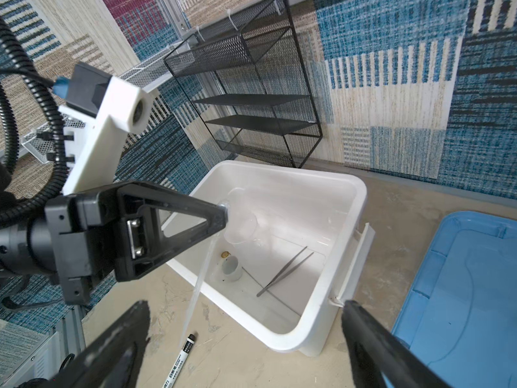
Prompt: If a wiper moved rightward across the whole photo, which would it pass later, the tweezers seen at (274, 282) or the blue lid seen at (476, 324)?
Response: the blue lid

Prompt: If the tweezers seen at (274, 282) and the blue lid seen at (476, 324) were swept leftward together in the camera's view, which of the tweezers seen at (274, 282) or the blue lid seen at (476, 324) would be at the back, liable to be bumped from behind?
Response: the blue lid

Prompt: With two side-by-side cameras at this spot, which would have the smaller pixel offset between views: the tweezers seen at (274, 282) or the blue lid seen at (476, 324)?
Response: the tweezers

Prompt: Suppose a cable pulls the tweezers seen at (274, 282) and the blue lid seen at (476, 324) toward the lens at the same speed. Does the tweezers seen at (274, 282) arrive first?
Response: no

